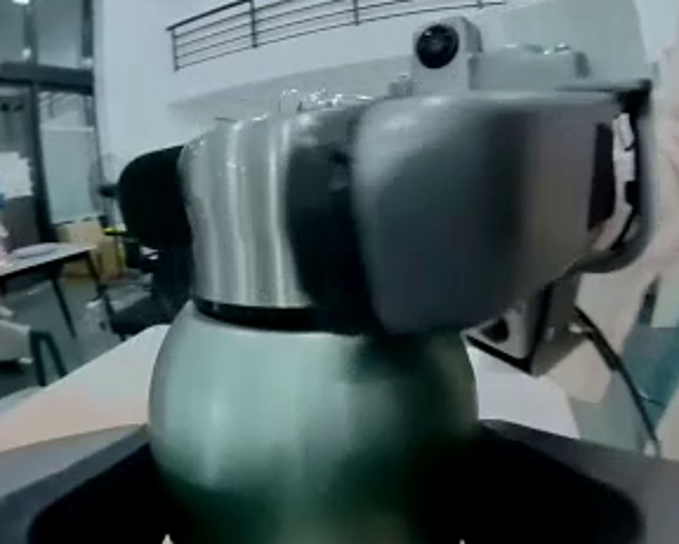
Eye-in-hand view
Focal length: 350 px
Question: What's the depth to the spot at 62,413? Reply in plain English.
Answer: Estimated at 1.3 feet.

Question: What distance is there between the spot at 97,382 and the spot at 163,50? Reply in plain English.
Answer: The distance is about 20.7 feet.

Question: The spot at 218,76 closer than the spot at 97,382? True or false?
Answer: false

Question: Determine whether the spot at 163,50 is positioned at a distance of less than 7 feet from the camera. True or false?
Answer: false

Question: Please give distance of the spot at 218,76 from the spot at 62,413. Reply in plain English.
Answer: Around 18.6 feet, point to point.

